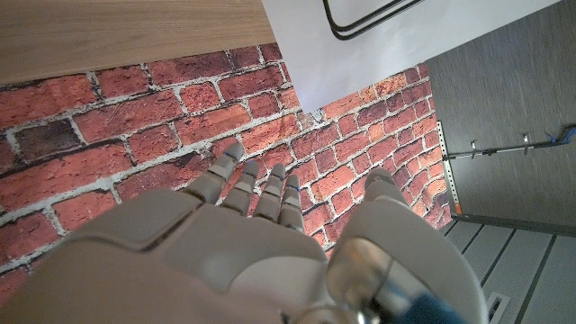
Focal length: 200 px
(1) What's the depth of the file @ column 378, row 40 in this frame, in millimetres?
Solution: 183 mm
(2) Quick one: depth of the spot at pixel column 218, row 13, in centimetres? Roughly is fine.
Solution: 40 cm
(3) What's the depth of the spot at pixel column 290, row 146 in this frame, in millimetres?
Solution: 583 mm
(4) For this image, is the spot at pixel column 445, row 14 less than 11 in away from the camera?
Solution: Yes
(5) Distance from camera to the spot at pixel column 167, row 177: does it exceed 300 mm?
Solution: Yes
